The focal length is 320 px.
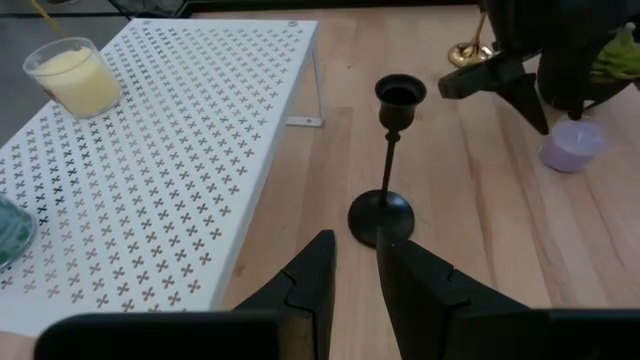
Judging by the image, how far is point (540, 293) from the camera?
28.8 cm

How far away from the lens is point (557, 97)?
407mm

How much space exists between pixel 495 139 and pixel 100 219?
1.353 feet

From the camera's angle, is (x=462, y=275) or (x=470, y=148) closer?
(x=462, y=275)

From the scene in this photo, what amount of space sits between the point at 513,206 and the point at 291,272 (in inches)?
13.38

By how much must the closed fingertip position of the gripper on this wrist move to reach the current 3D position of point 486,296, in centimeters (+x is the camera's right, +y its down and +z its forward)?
(2.1, 0.3, -4.8)

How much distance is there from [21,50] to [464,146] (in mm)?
3216

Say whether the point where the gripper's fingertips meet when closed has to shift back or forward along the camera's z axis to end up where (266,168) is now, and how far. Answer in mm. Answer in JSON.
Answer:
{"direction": "forward", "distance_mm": 118}

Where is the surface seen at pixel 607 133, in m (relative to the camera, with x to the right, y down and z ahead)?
(0.346, -0.061, 0.389)

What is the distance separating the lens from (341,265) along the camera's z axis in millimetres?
320

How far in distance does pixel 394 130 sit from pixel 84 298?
0.704ft

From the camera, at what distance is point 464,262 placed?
1.020 ft

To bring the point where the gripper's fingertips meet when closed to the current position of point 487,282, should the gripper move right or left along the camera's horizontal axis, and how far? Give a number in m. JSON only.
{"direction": "right", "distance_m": 0.142}

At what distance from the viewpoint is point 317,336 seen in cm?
6.3

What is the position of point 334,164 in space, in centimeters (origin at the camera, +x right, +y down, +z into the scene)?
(1.4, -2.3, 39.7)

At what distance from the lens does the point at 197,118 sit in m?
0.257

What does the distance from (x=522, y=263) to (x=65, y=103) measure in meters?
0.422

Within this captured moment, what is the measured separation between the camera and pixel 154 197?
0.214 metres

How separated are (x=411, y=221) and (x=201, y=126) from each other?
21.9 centimetres

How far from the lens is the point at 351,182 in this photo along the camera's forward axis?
0.378 m

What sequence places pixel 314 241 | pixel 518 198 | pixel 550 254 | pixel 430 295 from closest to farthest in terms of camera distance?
pixel 430 295 → pixel 314 241 → pixel 550 254 → pixel 518 198

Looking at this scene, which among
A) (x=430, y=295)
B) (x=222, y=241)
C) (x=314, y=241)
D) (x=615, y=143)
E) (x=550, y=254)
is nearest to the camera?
(x=430, y=295)

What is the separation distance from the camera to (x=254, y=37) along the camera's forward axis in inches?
12.81

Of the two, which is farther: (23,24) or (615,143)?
(23,24)

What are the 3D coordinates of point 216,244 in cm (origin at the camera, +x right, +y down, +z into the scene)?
(-6.2, 3.6, 19.0)

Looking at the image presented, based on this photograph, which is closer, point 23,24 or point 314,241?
point 314,241

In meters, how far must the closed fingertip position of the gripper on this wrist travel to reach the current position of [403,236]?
0.228
